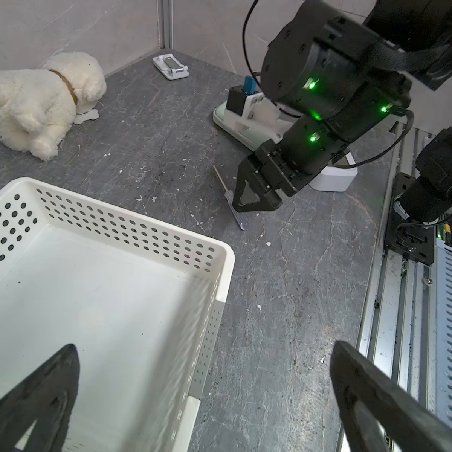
1. Checking alignment with the bin located at column 118, row 298: does the arm go left or right?
left
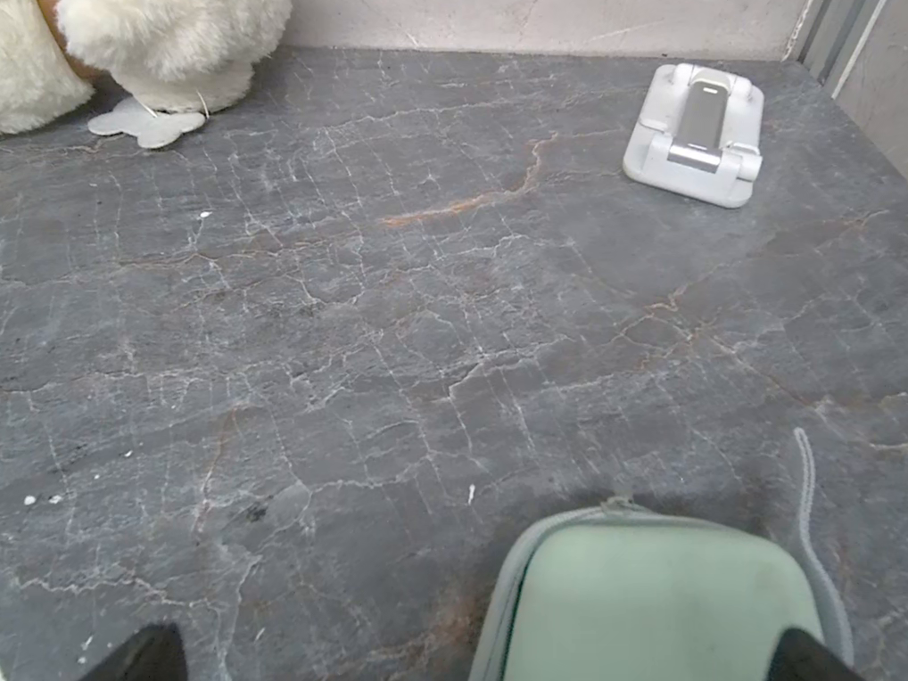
2. Checking alignment with the small white stand located at column 695, row 133: does the arm go left or right?
right
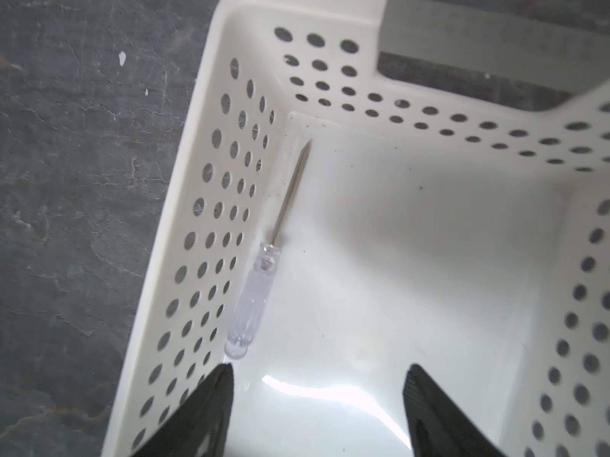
3. Checking alignment with the screwdriver located at column 258, row 285: does the arm go left or right?
left
